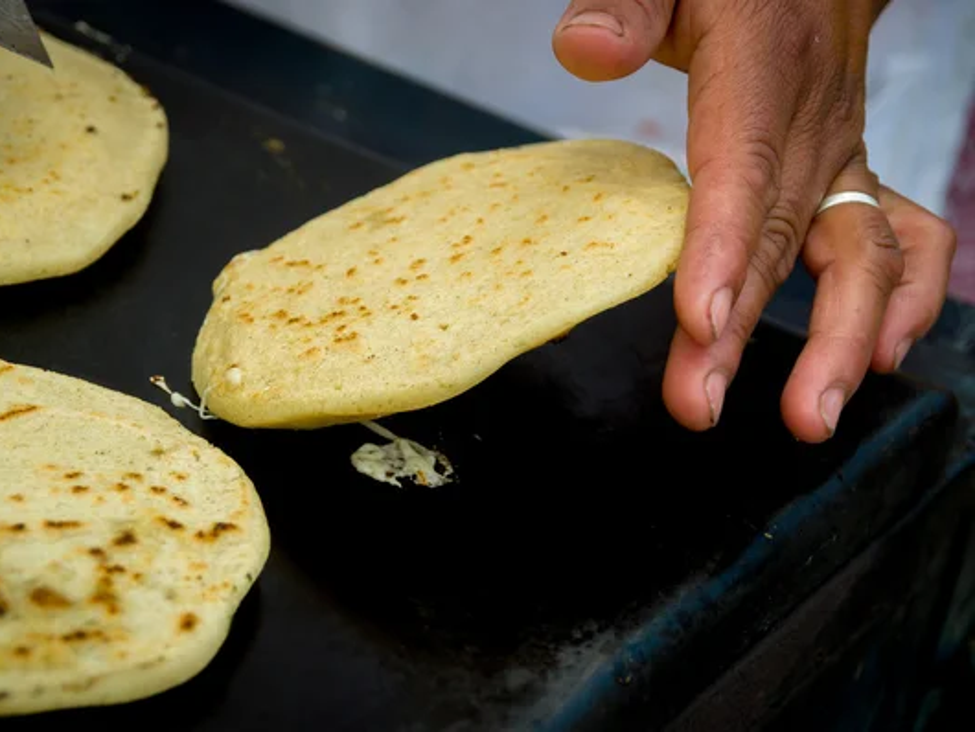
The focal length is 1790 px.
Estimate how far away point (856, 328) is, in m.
0.526
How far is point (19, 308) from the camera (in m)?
0.543
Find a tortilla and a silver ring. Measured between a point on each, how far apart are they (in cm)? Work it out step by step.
Tortilla: pixel (436, 280), depth ≈ 50.2 cm
Silver ring: pixel (847, 201), depth ≈ 56.3 cm
Difference across the image ≈ 13.2 cm
Depth difference = 56.3 − 50.2 = 6.1 cm
Total distance = √(difference across the image² + depth difference²) = √(13.2² + 6.1²) = 14.5 cm
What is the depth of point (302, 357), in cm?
49.3
